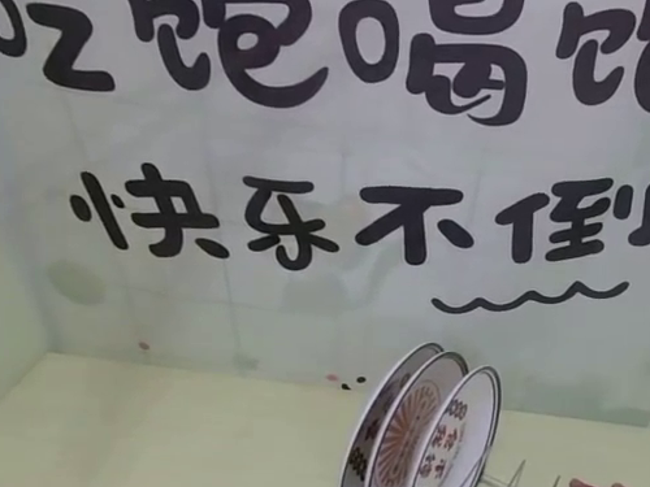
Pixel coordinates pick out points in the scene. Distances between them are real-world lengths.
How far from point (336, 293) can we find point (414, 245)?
111 mm

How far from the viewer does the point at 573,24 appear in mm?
456

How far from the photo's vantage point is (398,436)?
0.556 meters

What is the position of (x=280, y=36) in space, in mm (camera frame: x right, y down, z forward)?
(-30, -173, 516)

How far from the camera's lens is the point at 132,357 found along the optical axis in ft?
2.679

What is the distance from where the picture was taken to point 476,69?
19.48 inches

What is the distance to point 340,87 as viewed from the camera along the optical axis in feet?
1.733

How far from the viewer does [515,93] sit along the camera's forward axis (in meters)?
0.496

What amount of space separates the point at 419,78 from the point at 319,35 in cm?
8.3

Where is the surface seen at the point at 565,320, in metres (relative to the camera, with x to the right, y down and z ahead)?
(0.259, 0.091, 0.636)

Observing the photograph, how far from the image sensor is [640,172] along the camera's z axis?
0.529 m

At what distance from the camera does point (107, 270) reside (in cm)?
72.8

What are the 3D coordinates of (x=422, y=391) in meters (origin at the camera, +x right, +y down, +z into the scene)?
(0.094, 0.158, 0.587)

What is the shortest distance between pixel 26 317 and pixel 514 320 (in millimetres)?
558

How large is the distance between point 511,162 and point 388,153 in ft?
0.352

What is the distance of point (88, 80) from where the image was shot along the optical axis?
1.910ft

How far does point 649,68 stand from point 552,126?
8.6 cm
